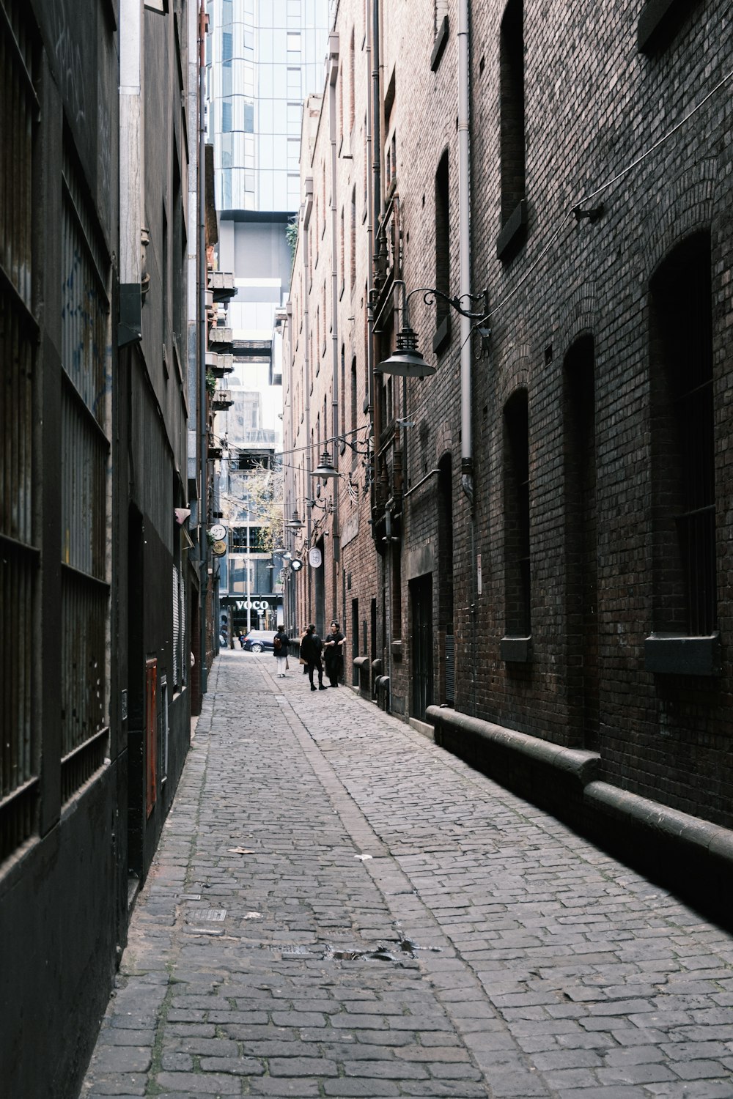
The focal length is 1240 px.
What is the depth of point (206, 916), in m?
6.855
